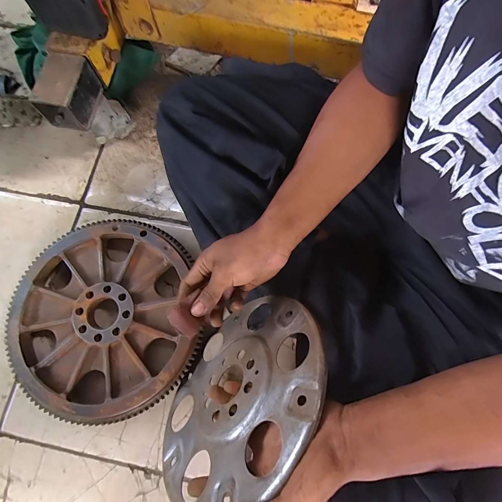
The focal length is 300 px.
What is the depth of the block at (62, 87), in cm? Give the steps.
Edges: (79, 55), (54, 126)
Physical span ≈ 12.5 cm
Span in the image = √((79 - 54)² + (126 - 55)²) = 75 px
Distance = focal length · physical span / span in the image = 300 · 12.5 / 75 = 50.0 cm
